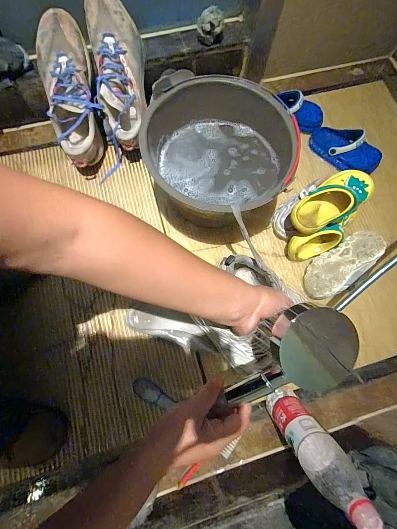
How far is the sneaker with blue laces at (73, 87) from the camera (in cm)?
51.2
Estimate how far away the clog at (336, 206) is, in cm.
46.3
